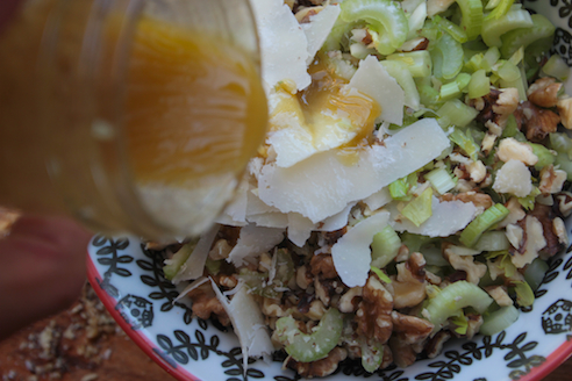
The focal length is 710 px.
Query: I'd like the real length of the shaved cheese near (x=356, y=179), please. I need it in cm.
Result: 6
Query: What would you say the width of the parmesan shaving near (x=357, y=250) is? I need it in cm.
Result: 1
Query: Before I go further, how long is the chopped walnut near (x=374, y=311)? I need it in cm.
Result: 2
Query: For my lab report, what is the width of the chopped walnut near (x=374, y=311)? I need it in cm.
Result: 1
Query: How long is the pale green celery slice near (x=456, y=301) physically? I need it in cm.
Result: 2
